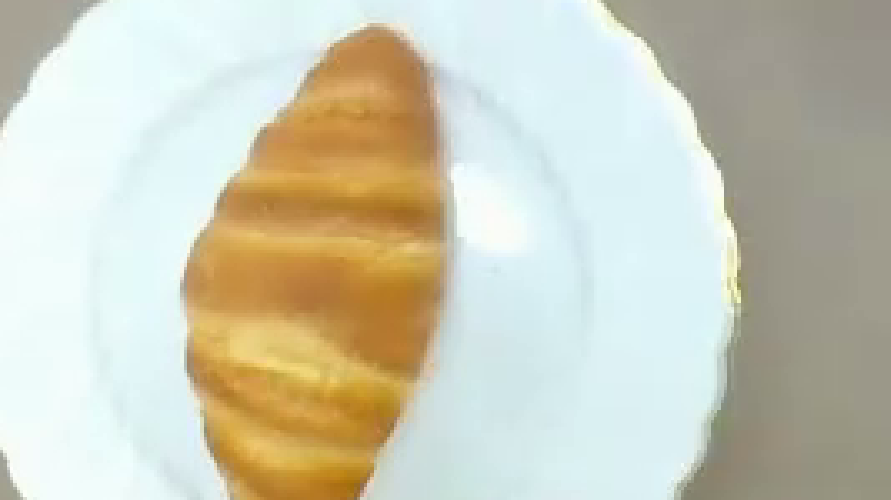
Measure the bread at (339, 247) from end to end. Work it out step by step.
Actual size ≈ 12.5 cm
Edge pixels: (224, 477), (429, 69)
Size in pixels = sqrt((429 - 224)^2 + (477 - 69)^2) = 457 px
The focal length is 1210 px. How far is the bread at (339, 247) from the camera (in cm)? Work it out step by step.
Depth = focal length * actual size / size in pixels = 1210 * 12.5 / 457 = 33.1 cm
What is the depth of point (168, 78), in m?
0.344
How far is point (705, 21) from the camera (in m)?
0.324
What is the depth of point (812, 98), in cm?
31.9
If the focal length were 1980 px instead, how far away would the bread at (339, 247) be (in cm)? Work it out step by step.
Depth = focal length * actual size / size in pixels = 1980 * 12.5 / 457 = 54.2 cm
